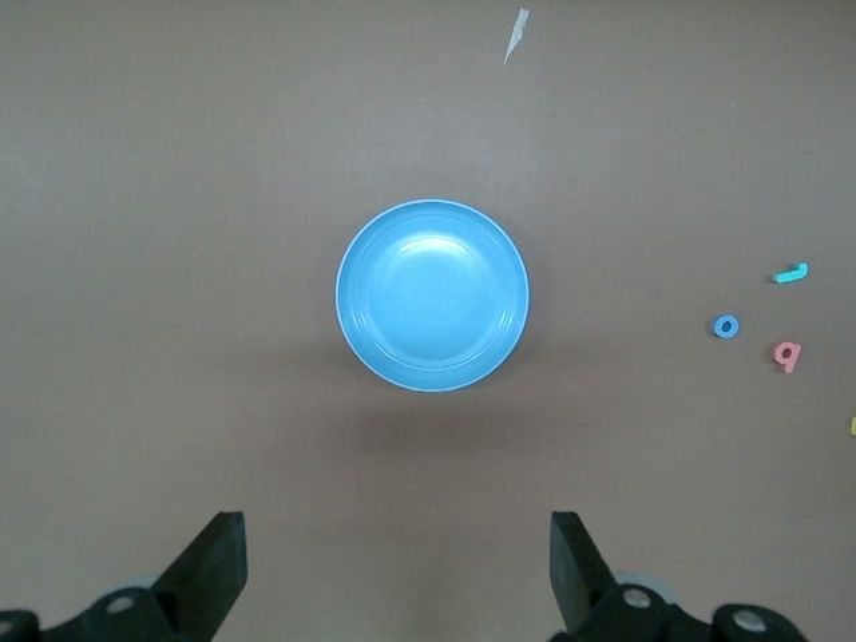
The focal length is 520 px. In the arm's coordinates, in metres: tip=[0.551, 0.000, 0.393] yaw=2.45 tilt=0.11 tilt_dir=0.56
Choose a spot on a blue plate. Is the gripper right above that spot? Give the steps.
Blue plate: at (432, 286)
Where the gripper would land: (435, 313)
Error right in the image ≈ -0.002 m
Error up in the image ≈ 0.028 m
Image right, in the arm's axes = (cos(yaw), sin(yaw)) = (cos(2.45), sin(2.45)) = (-0.770, 0.638)
Image up, in the arm's axes = (-sin(yaw), cos(yaw)) = (-0.638, -0.770)
Move = error right × image right + error up × image up = -0.002 × (-0.770, 0.638) + 0.028 × (-0.638, -0.770) = (-0.016, -0.023) m
Goal = tip + move = (0.551, 0.000) + (-0.016, -0.023) = (0.535, -0.023) m
Distance to move = √((-0.016)² + (-0.023)²) = 0.028 m
Lined up (within 0.02 m)? 0.028 ≥ 0.02, so no
